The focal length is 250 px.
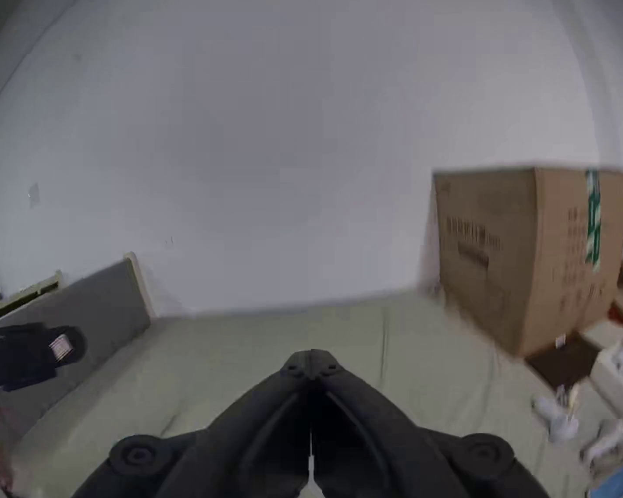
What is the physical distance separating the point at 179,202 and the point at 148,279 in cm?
47.9

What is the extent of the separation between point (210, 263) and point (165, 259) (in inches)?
10.30

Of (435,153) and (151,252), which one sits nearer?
(435,153)

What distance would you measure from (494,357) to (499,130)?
3.325 ft

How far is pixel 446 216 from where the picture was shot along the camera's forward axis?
913 millimetres

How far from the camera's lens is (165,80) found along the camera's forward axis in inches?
35.49

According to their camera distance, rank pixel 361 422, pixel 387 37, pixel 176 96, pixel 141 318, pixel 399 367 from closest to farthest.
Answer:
pixel 361 422 → pixel 399 367 → pixel 387 37 → pixel 176 96 → pixel 141 318

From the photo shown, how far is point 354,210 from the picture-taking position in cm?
102.7

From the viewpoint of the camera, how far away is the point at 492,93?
2.719 ft

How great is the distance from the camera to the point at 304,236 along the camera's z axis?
41.91 inches

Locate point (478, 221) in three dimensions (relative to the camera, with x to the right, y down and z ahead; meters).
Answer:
(0.529, -0.088, 0.670)

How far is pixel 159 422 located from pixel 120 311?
722mm

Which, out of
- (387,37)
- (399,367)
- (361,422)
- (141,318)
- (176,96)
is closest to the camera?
(361,422)

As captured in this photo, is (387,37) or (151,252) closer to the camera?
(387,37)

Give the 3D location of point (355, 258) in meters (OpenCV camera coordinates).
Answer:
(0.192, 0.040, 1.075)

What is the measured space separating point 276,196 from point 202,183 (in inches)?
13.89

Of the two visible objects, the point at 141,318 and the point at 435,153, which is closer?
the point at 435,153

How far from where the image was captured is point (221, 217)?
1061 mm

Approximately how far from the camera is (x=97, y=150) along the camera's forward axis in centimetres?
99.6

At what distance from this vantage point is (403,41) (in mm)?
806

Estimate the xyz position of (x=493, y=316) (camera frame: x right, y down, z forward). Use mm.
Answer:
(560, 205, 613)

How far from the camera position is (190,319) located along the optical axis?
3.670 feet

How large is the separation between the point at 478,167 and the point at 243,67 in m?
1.150
